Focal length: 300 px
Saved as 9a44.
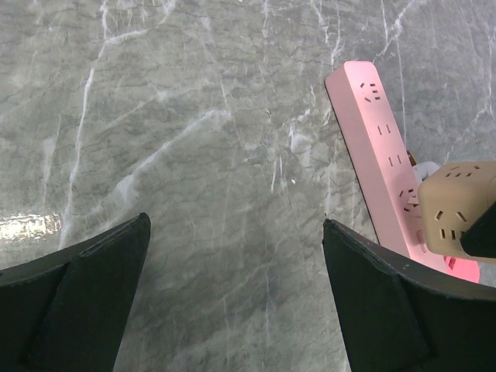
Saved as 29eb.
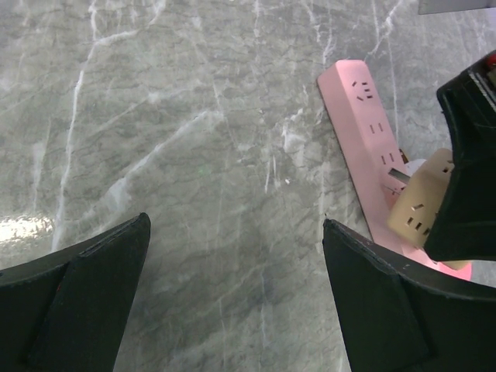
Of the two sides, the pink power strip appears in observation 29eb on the right.
